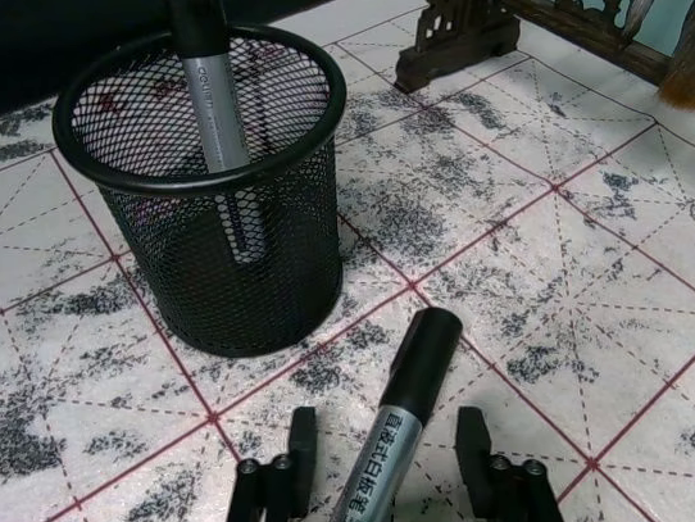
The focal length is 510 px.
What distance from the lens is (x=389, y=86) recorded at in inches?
13.20

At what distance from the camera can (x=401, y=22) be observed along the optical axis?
1.280 feet

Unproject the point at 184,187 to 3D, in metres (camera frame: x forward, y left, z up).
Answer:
(0.136, 0.044, 0.020)

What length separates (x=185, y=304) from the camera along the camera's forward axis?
0.615 ft

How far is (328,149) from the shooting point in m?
0.169

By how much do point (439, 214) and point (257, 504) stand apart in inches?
6.75

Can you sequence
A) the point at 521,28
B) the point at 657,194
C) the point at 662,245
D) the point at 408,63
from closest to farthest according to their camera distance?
1. the point at 662,245
2. the point at 657,194
3. the point at 408,63
4. the point at 521,28

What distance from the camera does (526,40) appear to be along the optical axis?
1.222 feet

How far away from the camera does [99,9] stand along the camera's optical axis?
0.406 metres

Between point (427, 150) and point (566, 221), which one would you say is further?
point (427, 150)

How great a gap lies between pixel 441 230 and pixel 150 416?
156 mm

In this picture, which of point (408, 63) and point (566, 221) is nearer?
point (566, 221)

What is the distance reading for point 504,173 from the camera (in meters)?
0.279

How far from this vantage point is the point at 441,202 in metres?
0.266

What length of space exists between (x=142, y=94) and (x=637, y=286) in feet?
0.751

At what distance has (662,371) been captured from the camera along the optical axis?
20.2 cm

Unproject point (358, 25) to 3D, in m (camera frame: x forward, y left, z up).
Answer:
(0.389, -0.009, 0.182)

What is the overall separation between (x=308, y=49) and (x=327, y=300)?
0.101m

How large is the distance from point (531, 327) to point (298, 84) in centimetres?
14.0

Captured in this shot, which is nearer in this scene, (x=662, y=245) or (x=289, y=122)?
(x=289, y=122)

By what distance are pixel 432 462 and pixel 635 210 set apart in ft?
0.573

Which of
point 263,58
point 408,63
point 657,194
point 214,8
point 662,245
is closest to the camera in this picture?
point 214,8

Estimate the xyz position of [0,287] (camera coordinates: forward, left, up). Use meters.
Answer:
(0.235, 0.159, -0.012)
